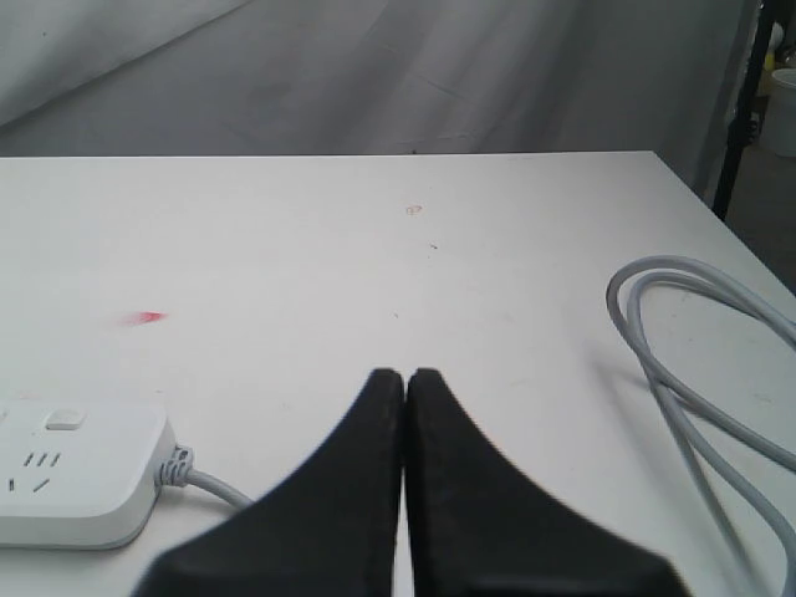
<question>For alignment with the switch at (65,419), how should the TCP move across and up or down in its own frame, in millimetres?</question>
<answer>left by 168 millimeters; down by 105 millimeters</answer>
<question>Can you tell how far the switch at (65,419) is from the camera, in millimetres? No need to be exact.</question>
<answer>around 315 millimeters</answer>
